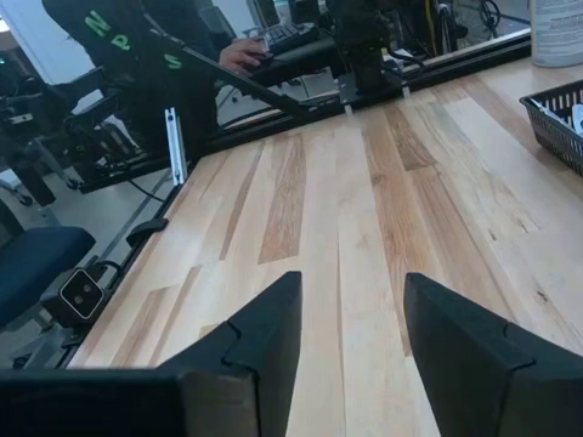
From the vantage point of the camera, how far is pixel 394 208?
40.8 cm

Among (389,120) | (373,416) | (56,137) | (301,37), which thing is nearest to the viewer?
(373,416)

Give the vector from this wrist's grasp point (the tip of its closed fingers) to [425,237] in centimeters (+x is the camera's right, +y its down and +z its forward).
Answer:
(10.4, -0.2, 24.4)

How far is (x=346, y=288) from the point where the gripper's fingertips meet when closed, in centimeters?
23.0

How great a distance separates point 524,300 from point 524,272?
2.8 cm

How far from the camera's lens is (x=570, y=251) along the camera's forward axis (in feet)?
0.922

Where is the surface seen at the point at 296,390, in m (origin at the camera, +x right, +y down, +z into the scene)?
(0.004, 0.117, 0.267)

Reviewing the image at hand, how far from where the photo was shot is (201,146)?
81.7cm

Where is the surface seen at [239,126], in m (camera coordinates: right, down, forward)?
(-0.104, -0.189, 0.821)

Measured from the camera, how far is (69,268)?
1.540 meters

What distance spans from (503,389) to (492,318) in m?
0.018

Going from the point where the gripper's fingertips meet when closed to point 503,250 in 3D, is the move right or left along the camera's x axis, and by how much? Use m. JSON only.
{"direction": "right", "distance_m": 0.153}

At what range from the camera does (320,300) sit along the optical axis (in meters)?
0.331

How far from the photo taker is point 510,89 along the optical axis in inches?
22.26

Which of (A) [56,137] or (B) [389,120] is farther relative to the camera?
(A) [56,137]

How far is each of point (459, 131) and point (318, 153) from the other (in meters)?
0.203

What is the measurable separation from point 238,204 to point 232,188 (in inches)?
2.35

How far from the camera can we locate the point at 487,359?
62 millimetres

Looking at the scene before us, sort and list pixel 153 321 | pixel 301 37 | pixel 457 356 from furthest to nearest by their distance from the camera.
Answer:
1. pixel 301 37
2. pixel 153 321
3. pixel 457 356

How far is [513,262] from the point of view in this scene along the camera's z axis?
0.957ft

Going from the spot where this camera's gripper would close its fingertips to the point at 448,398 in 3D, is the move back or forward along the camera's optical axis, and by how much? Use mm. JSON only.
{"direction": "back", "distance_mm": 32}

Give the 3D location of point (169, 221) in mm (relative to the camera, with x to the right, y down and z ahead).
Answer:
(-173, 4, 575)

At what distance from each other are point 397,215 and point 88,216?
6.079 feet

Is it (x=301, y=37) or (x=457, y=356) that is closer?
(x=457, y=356)

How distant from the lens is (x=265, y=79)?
1122mm

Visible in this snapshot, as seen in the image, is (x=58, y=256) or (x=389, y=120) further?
(x=58, y=256)

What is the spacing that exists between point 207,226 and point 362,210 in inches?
8.23
